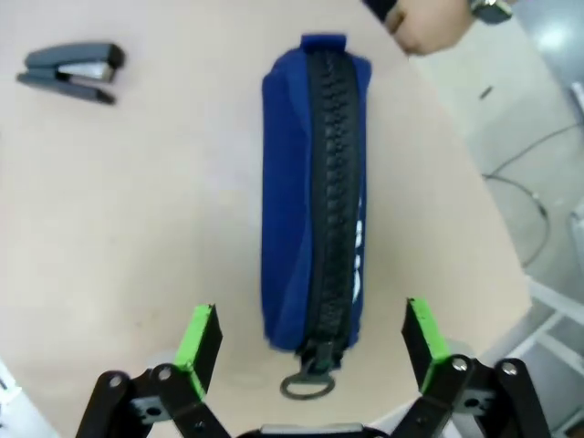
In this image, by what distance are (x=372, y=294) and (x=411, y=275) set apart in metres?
0.038

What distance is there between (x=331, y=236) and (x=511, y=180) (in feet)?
3.703

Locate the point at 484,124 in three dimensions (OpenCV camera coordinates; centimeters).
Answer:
(66.2, -34.7, 97.5)

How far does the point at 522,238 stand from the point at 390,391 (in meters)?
1.062

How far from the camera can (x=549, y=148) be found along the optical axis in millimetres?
980

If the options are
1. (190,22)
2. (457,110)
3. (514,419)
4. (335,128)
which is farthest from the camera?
(457,110)

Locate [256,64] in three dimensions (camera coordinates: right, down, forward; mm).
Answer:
(-30, -135, 256)

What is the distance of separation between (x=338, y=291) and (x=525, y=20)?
1432 millimetres

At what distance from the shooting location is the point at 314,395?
0.921 ft

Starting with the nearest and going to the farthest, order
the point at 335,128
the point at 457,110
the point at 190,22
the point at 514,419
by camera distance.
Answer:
1. the point at 514,419
2. the point at 335,128
3. the point at 190,22
4. the point at 457,110

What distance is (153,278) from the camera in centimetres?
27.8

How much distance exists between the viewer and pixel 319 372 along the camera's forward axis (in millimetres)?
215

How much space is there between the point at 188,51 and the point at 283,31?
0.277 feet

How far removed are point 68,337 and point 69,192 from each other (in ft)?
0.509

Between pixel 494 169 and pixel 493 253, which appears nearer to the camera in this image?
pixel 493 253

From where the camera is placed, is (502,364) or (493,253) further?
(493,253)

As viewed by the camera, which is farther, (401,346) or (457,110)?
(457,110)

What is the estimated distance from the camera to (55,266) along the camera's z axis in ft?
0.912

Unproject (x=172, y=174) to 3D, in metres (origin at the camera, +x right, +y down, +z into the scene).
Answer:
(-0.101, -0.043, 0.267)

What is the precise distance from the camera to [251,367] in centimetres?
28.7

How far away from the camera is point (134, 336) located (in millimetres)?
285

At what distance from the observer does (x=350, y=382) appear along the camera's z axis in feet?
0.946

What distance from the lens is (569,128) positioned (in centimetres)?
96.7
